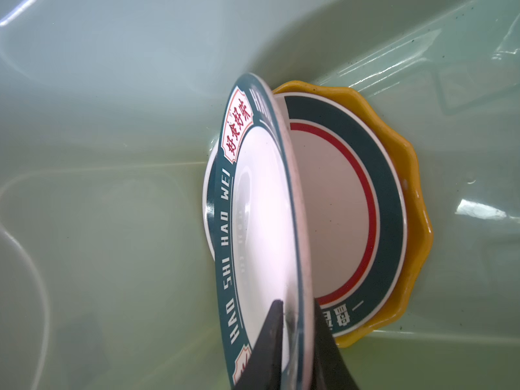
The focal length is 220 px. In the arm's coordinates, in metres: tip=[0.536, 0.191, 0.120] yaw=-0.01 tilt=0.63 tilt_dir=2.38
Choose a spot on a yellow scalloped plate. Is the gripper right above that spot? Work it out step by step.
Yellow scalloped plate: at (416, 219)
Spot straight below the gripper: (336, 257)
Offset right in the image: about 0.049 m
Offset up in the image: about 0.028 m
Image right, in the arm's axes = (cos(yaw), sin(yaw)) = (cos(-0.01), sin(-0.01)) = (1.000, -0.010)
Image up, in the arm's axes = (-sin(yaw), cos(yaw)) = (0.010, 1.000)
Move = offset right * image right + offset up * image up = 0.049 * (1.000, -0.010) + 0.028 * (0.010, 1.000) = (0.049, 0.028) m
Target = tip + move = (0.536, 0.191) + (0.049, 0.028) = (0.585, 0.219) m
Distance to move = sqrt(0.049^2 + 0.028^2) = 0.056 m
Lined up (within 0.02 m)? 0.056 >= 0.02, so no
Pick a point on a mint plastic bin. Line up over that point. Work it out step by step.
Mint plastic bin: at (112, 202)
Spot straight below the gripper: (336, 257)
Offset right in the image: about -0.152 m
Offset up in the image: about 0.036 m
Image right, in the arm's axes = (cos(yaw), sin(yaw)) = (cos(-0.01), sin(-0.01)) = (1.000, -0.010)
Image up, in the arm's axes = (-sin(yaw), cos(yaw)) = (0.010, 1.000)
Move = offset right * image right + offset up * image up = -0.152 * (1.000, -0.010) + 0.036 * (0.010, 1.000) = (-0.152, 0.038) m
Target = tip + move = (0.536, 0.191) + (-0.152, 0.038) = (0.384, 0.229) m
Distance to move = sqrt((-0.152)^2 + 0.038^2) = 0.157 m
Lined up before moving (within 0.02 m)? 0.157 >= 0.02, so no
